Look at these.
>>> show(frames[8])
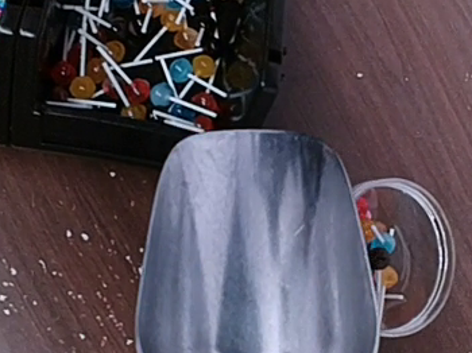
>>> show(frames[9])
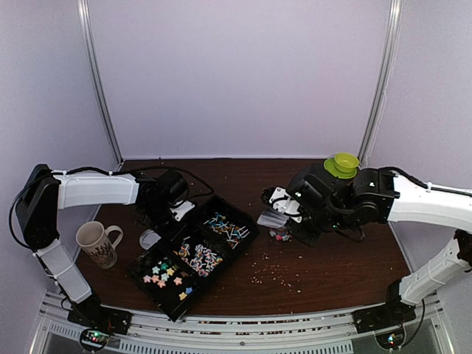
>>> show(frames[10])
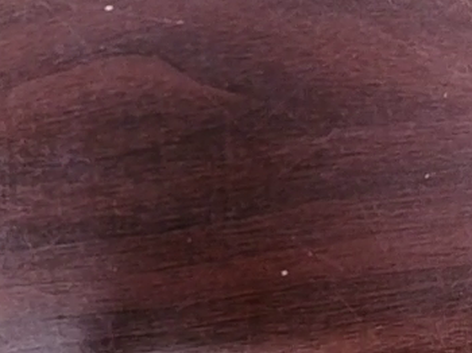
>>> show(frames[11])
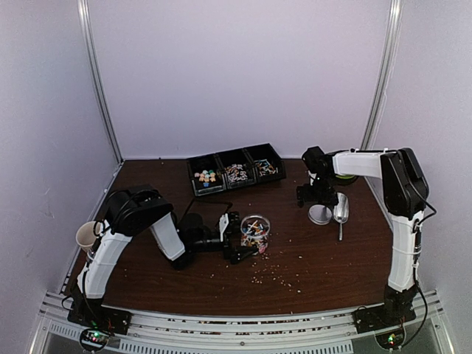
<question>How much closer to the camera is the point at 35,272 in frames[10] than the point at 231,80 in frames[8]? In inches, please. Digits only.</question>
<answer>6.1</answer>
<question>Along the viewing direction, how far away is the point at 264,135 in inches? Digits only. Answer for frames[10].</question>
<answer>3.8</answer>
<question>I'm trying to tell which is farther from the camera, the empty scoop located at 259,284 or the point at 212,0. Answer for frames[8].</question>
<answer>point at 212,0</answer>
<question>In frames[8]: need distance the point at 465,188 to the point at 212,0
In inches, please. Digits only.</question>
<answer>11.0</answer>
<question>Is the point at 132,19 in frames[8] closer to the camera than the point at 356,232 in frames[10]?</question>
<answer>No.</answer>
